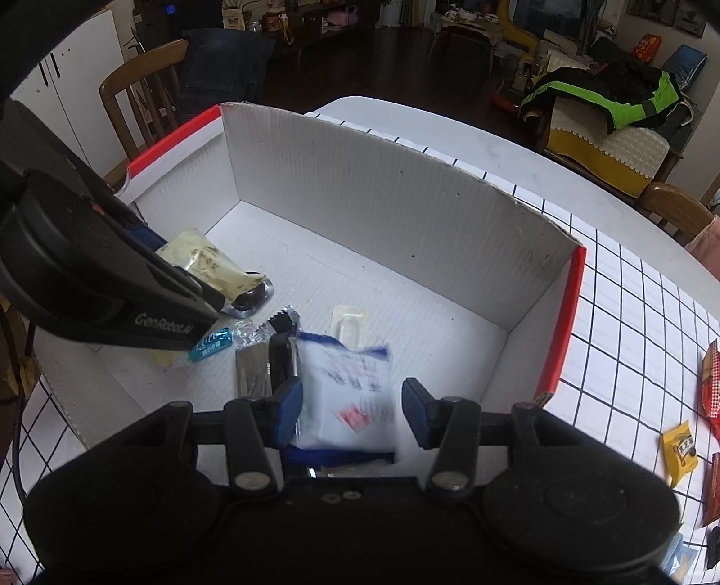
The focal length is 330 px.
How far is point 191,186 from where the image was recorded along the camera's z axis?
23.6 centimetres

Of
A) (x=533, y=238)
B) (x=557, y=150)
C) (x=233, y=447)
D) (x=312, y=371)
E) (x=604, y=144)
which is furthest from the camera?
(x=557, y=150)

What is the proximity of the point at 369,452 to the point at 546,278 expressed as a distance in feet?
0.473

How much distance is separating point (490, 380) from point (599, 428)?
111 millimetres

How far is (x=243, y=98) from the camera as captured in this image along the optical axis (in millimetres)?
855

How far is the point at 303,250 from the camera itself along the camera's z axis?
27.2cm

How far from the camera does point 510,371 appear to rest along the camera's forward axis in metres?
0.179

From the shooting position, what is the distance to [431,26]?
9.906 feet

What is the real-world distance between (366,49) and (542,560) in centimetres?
345.3

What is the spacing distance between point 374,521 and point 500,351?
0.212 meters

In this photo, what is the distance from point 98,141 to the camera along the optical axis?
3.931 feet

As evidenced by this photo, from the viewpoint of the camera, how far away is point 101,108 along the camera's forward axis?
109.8 centimetres

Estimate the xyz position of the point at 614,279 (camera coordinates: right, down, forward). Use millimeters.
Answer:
(278, -30, 277)

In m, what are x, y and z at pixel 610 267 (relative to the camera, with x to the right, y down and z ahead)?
(0.282, -0.044, 0.285)

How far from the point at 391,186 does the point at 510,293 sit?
106mm

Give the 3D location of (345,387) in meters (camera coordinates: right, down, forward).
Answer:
(-0.003, 0.034, 0.142)

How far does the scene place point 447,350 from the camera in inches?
9.13

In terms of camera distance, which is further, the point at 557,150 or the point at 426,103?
the point at 426,103

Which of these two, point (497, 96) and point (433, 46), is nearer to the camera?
point (497, 96)

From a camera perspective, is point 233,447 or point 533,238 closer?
point 233,447

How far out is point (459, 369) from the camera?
0.737 feet

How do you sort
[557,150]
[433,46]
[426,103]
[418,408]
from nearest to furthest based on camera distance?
[418,408] → [557,150] → [426,103] → [433,46]

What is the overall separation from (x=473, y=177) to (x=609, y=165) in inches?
71.04
